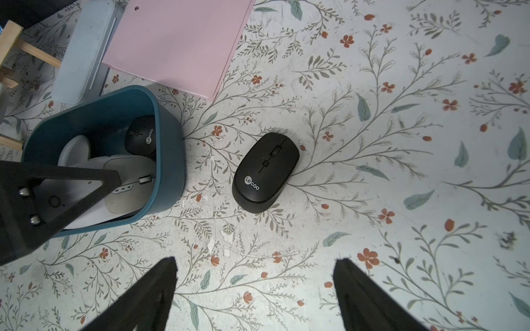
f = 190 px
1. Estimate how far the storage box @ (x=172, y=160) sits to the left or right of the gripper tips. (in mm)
left 109
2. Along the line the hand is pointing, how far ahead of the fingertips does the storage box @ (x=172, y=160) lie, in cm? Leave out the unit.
14.8
